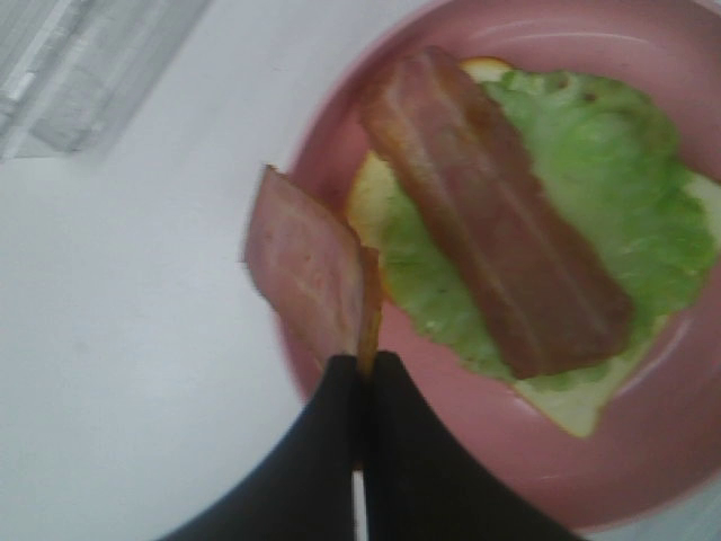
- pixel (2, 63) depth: 249 mm
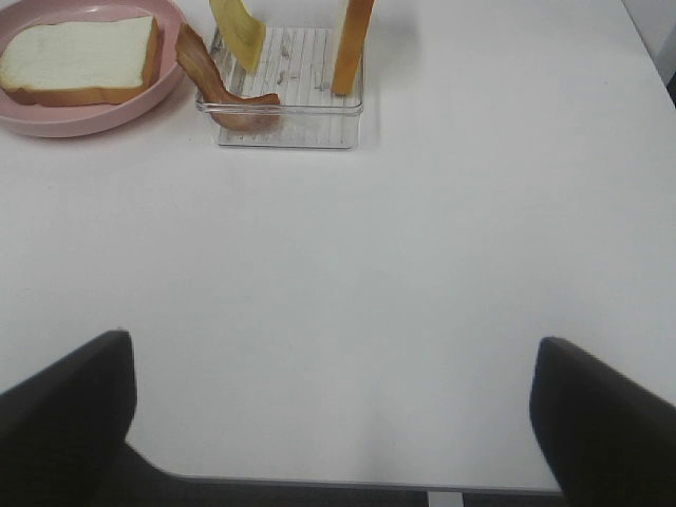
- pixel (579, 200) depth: 413 mm
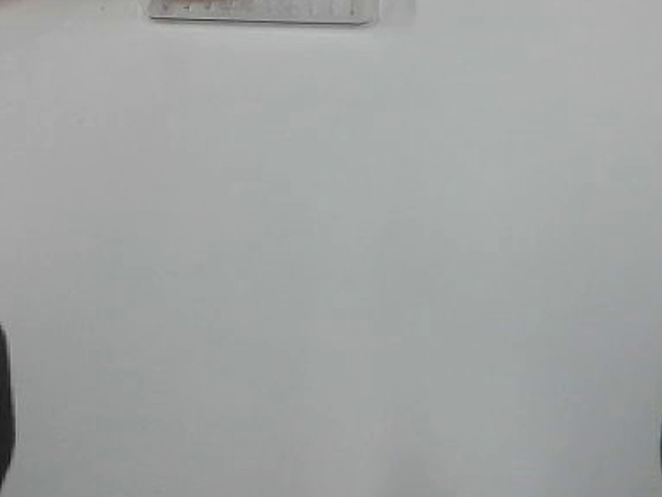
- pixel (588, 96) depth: 411 mm
